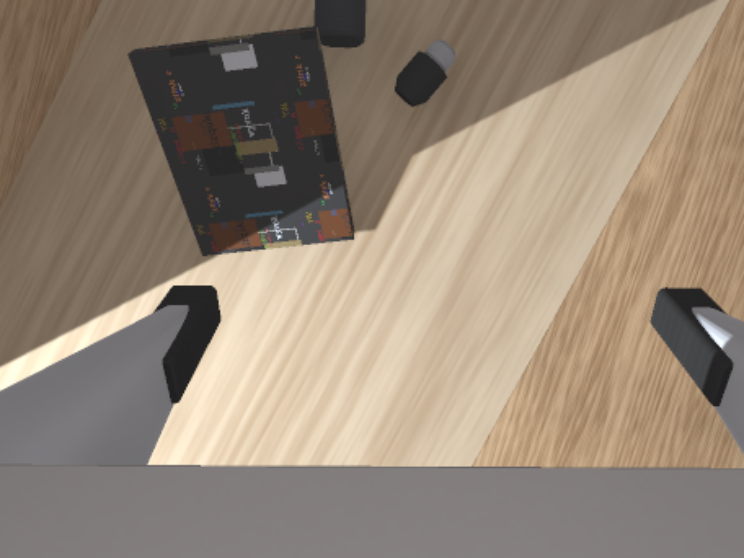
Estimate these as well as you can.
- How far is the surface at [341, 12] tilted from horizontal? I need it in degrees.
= 4
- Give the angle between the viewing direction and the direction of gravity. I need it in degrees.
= 7
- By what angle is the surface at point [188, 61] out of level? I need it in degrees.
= 31
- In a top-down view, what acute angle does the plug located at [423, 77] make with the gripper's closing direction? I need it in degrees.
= 49
